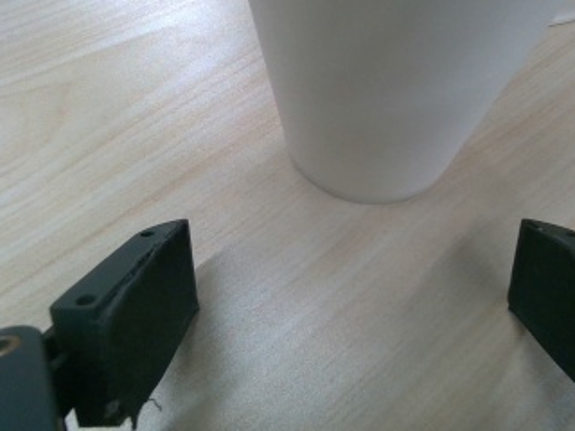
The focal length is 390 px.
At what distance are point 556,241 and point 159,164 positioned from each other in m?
0.11

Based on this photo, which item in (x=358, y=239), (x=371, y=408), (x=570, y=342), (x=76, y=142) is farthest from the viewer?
(x=76, y=142)

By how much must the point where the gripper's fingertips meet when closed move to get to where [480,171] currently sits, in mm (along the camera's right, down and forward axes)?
(44, -22, 7)

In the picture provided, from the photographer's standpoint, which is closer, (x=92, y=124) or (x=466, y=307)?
(x=466, y=307)

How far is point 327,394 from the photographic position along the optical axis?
3.65 inches

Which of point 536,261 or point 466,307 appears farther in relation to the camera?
point 466,307

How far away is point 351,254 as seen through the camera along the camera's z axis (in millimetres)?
109

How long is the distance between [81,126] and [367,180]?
0.10 metres

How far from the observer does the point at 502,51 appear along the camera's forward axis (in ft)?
0.21

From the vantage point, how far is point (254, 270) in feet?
0.36

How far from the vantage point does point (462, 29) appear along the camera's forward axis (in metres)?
0.06

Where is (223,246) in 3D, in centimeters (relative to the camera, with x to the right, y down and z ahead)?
(-1.8, 0.9, 11.3)

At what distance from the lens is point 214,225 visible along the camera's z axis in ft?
0.38

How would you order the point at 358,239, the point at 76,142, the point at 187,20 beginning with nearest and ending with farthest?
1. the point at 358,239
2. the point at 76,142
3. the point at 187,20

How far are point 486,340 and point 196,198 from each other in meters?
0.09

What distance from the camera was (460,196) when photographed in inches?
4.56

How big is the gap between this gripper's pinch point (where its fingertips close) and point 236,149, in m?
0.05

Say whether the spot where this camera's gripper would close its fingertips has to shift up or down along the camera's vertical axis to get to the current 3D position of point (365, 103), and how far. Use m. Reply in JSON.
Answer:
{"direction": "up", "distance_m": 0.030}

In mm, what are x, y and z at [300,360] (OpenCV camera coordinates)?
(4, 36, 97)

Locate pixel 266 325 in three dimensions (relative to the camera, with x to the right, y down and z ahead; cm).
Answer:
(-0.5, 2.9, 10.1)

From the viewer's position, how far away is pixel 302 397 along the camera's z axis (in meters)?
0.09

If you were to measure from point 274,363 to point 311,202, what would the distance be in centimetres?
4.7

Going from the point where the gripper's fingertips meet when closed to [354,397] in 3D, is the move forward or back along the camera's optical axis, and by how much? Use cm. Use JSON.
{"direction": "back", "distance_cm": 2.0}

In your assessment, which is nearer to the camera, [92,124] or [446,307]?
[446,307]

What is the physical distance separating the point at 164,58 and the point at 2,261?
8.8cm

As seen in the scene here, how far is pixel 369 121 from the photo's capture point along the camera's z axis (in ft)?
0.27

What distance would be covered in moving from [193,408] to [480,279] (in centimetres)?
8.1
